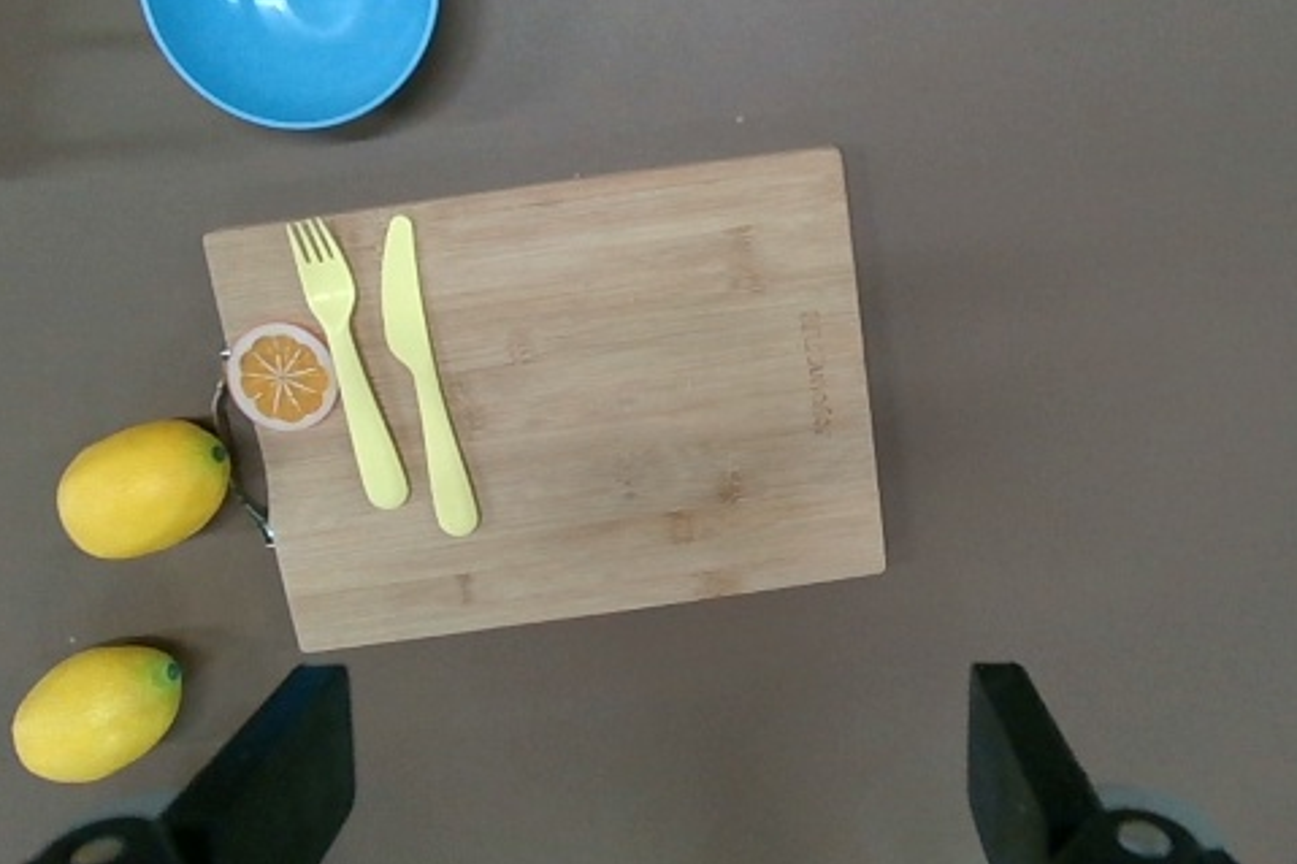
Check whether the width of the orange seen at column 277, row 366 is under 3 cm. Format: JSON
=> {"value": false}
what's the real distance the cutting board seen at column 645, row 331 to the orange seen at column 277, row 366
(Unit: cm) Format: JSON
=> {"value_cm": 19.2}
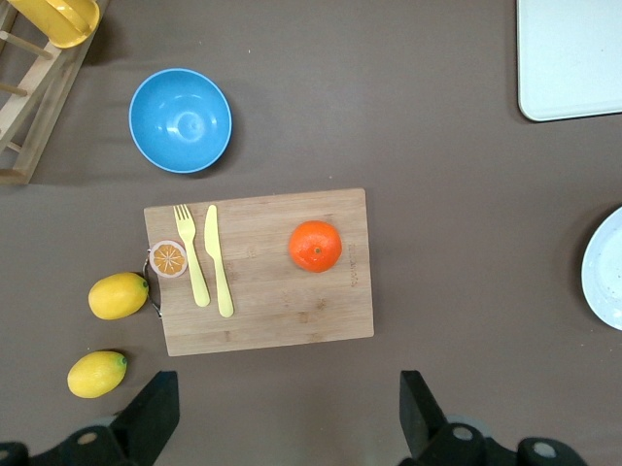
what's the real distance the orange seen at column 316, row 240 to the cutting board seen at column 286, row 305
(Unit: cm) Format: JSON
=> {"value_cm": 13.3}
